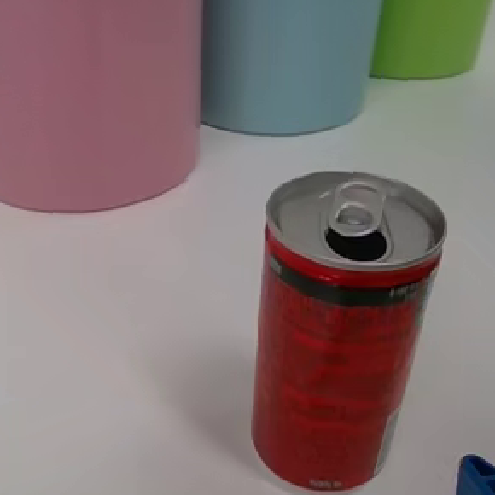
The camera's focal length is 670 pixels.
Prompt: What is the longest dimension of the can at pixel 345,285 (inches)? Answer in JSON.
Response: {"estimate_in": 4}

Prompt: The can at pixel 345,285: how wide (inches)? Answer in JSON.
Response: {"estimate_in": 2}

